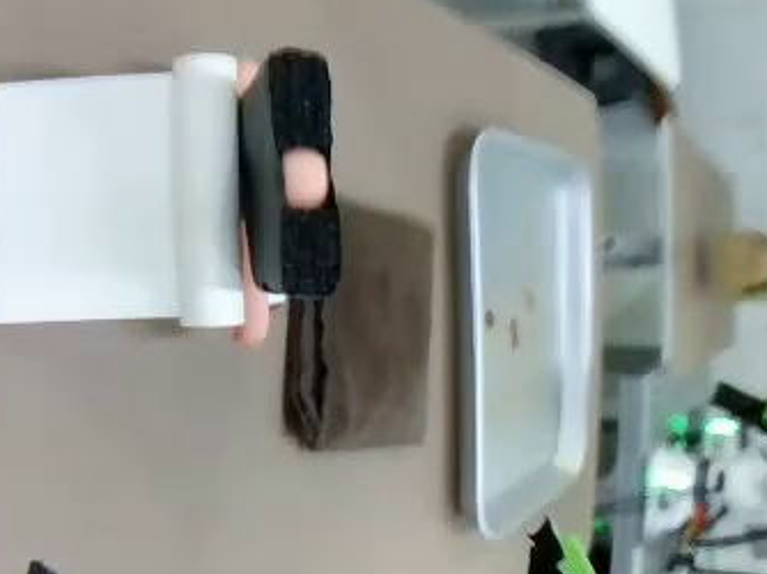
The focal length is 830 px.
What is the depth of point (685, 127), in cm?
342.4
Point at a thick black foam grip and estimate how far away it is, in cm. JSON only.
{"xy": [288, 102], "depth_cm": 25.6}
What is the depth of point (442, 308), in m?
0.660
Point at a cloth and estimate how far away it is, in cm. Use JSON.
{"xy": [359, 340], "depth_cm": 54.8}
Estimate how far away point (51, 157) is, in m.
0.328
